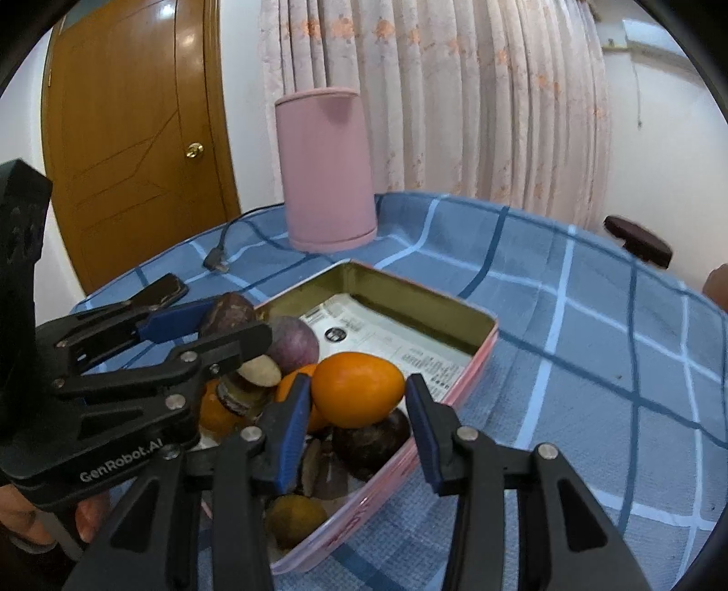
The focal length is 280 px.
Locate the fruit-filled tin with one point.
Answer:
(473,350)

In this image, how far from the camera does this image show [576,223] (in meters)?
1.576

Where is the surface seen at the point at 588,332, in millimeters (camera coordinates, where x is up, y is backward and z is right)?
(-21, -209, 238)

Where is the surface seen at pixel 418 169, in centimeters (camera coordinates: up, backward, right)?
(59.1, -103.5, 26.4)

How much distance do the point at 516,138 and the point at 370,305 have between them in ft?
4.631

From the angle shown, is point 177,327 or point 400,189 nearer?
point 177,327

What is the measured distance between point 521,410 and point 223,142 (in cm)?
113.5

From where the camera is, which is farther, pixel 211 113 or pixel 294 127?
pixel 211 113

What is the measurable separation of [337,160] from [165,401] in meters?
0.334

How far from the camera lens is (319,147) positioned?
305 mm

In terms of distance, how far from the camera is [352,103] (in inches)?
11.11

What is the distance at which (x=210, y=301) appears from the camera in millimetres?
146

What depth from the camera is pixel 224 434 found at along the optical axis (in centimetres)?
15.0

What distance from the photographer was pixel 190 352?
98mm

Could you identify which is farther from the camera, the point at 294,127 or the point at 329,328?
the point at 294,127

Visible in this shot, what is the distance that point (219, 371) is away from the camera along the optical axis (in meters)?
0.107

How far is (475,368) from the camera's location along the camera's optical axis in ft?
0.484

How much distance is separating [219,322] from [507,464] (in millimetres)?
137
